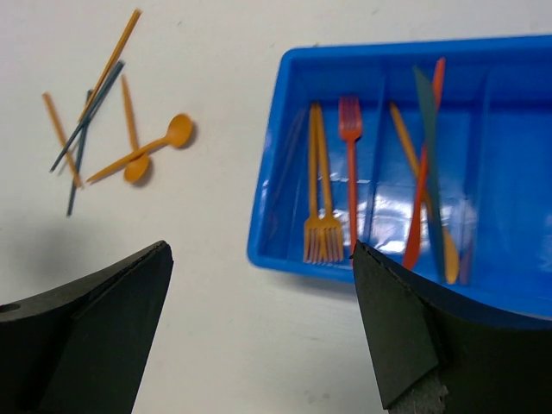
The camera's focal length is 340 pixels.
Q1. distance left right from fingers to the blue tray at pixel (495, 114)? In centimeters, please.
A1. 21.2 right

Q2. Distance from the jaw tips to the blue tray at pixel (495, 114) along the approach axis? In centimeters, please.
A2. 19.1

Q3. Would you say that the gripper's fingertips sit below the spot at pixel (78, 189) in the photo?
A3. yes

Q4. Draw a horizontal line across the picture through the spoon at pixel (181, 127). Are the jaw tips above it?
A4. no

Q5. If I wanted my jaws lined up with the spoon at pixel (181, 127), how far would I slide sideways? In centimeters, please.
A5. 11.4 left

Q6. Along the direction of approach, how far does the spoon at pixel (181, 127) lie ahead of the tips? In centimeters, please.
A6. 26.5

